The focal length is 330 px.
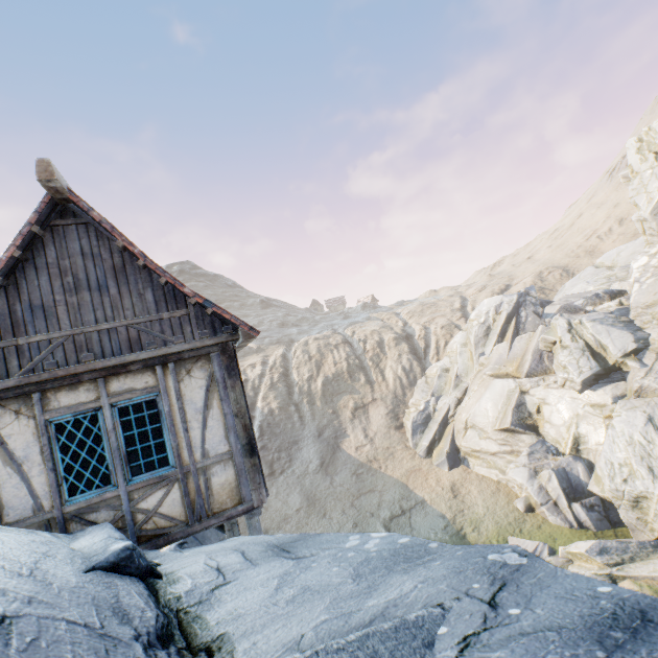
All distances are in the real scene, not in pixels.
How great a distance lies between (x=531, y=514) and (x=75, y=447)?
21378 millimetres

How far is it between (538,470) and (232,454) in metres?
20.1

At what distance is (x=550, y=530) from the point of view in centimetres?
1684

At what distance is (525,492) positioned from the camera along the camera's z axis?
18996 millimetres

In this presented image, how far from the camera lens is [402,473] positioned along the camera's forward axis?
81.1 ft

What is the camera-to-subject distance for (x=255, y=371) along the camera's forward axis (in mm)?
44501

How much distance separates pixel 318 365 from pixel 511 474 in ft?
85.1

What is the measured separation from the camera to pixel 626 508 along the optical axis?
1522 centimetres

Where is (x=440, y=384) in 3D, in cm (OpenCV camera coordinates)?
(1050, 532, 3155)

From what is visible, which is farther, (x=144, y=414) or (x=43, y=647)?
(x=144, y=414)

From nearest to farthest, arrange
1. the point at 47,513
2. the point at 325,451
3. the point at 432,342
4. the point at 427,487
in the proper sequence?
the point at 47,513 → the point at 427,487 → the point at 325,451 → the point at 432,342

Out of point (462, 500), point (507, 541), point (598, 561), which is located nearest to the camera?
point (598, 561)

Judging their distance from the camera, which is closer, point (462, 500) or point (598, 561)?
point (598, 561)

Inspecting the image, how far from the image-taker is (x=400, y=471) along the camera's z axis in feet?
82.0

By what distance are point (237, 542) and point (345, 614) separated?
2.70 m

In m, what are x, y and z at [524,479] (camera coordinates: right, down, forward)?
(11.24, 8.69, 19.24)

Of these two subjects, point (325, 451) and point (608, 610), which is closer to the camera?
point (608, 610)

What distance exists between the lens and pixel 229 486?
5.90 m

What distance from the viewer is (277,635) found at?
2.83 metres

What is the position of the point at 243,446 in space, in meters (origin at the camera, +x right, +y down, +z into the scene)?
(-1.54, 2.14, 6.07)

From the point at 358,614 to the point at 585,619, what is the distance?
1.64m

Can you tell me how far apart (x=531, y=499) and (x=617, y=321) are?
12540 millimetres

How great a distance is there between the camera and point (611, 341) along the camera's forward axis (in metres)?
20.3
